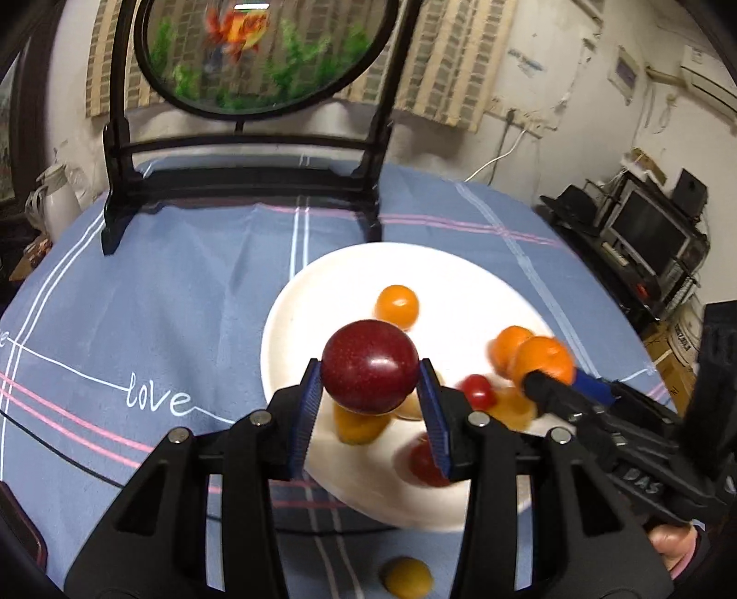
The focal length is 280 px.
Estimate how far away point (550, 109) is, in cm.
84.5
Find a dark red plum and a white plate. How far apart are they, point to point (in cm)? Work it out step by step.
Dark red plum: at (371, 367), depth ≈ 10.4 cm
White plate: at (332, 281), depth ≈ 23.9 cm
Gap across the image ≈ 4.9 cm
Depth gap = 23.9 - 10.4 = 13.5 cm
Distance = √(gap across the image² + depth gap²) = √(4.9² + 13.5²) = 14.4 cm
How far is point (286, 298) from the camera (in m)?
0.200
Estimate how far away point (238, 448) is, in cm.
6.1
